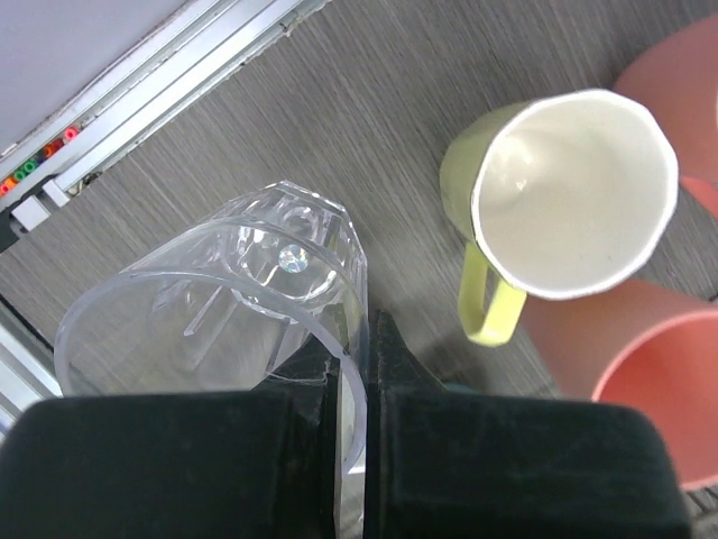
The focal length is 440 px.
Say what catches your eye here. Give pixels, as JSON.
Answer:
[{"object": "clear glass", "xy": [213, 298]}]

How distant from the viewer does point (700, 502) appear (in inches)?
13.74

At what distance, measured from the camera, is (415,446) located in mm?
34

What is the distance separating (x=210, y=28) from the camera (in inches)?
10.42

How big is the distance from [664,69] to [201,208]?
26.8 centimetres

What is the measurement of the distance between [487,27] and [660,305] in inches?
7.12

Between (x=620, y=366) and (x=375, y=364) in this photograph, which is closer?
(x=375, y=364)

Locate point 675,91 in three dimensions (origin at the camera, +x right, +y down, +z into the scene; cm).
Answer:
(14.6, -8.3, 19.9)

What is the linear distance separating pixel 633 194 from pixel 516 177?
9.6cm

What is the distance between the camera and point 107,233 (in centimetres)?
28.7

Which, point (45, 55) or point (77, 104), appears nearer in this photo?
point (45, 55)

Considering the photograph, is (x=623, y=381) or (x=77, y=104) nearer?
(x=623, y=381)

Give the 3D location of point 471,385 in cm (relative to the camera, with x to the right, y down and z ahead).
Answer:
(8.3, 8.4, 32.2)

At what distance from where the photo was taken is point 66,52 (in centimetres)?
24.9

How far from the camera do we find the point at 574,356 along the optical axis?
20.3cm

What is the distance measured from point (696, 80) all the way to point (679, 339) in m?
0.13

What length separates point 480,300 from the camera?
0.23m

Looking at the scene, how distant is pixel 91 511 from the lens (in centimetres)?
2.9
